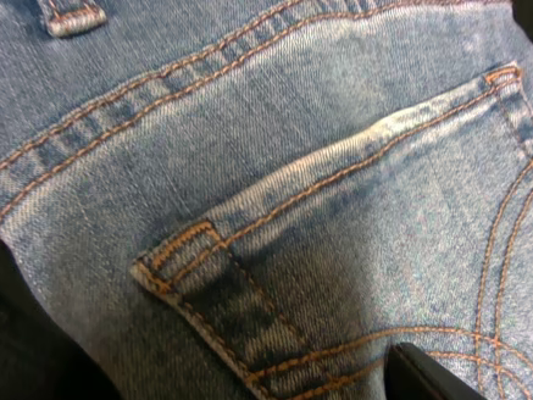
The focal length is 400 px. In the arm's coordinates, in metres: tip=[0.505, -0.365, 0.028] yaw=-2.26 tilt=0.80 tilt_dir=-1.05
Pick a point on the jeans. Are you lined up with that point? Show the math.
Jeans: at (305, 182)
Spot straight below the gripper: (278, 363)
Offset right in the picture ≈ 0.003 m
Offset up in the picture ≈ 0.043 m
Picture right, in the arm's axes = (cos(yaw), sin(yaw)) = (cos(-2.26), sin(-2.26)) = (-0.636, -0.772)
Picture up, in the arm's axes = (-sin(yaw), cos(yaw)) = (0.772, -0.636)
Move = offset right × picture right + offset up × picture up = 0.003 × (-0.636, -0.772) + 0.043 × (0.772, -0.636) = (0.031, -0.030) m
New position = tip + move = (0.505, -0.365) + (0.031, -0.030) = (0.536, -0.395) m
Distance to move = √(0.031² + (-0.030)²) = 0.043 m
Lined up (within 0.02 m)? 0.043 ≥ 0.02, so no
